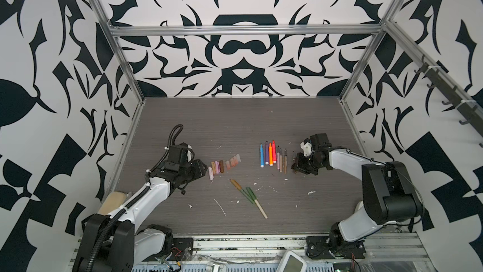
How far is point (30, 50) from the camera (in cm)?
59.2
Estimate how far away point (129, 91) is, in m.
1.173
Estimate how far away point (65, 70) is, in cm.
72.3
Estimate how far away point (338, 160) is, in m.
0.652
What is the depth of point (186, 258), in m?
0.727
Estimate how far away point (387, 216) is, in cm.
46.0
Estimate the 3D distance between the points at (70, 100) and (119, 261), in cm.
58.8
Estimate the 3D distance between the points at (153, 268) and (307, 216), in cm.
57.9
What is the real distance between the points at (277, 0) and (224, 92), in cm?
54.5
